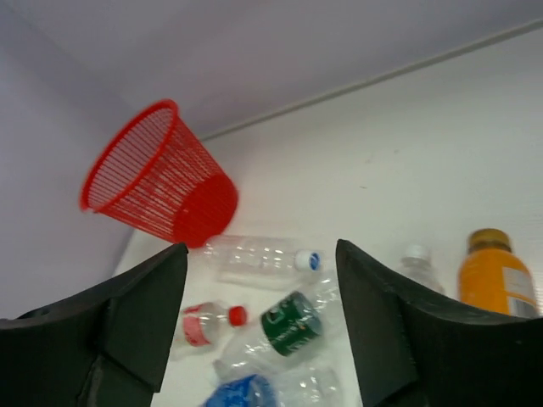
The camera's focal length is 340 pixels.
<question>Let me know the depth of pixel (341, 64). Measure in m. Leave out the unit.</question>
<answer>0.677</answer>
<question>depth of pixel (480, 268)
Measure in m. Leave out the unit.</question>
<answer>0.317</answer>
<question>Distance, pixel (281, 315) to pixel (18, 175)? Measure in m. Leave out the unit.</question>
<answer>0.667</answer>
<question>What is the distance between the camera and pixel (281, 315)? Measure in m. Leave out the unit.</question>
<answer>0.412</answer>
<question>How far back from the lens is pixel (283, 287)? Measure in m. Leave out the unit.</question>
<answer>0.510</answer>
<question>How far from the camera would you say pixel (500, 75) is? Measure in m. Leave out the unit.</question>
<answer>0.496</answer>
